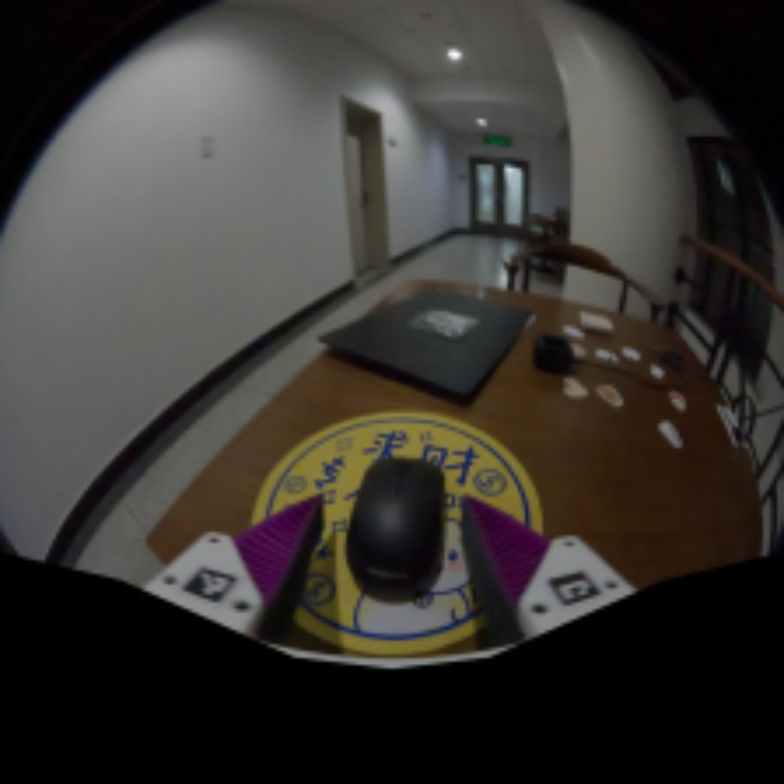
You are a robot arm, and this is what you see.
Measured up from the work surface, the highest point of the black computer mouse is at 4.0 cm.
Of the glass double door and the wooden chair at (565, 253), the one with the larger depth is the glass double door.
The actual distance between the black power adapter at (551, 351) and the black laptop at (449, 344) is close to 13.4 cm.
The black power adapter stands 3.2 cm high.
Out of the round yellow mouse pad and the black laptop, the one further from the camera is the black laptop.
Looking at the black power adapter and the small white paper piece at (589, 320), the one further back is the small white paper piece.
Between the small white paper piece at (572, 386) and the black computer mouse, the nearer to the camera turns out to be the black computer mouse.
